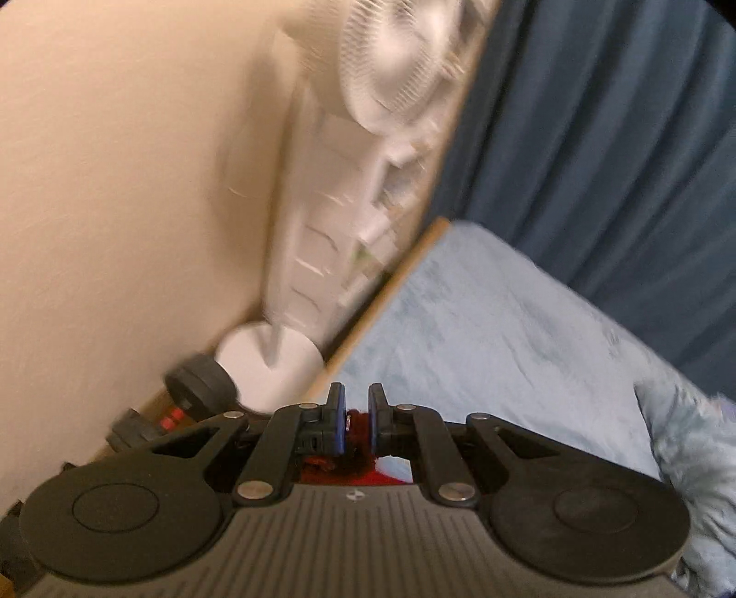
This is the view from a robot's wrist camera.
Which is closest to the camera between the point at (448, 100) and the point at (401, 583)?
the point at (401, 583)
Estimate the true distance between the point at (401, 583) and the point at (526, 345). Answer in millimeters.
866 mm
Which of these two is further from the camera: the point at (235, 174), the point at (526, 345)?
the point at (526, 345)
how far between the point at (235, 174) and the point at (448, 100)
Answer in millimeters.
708 mm
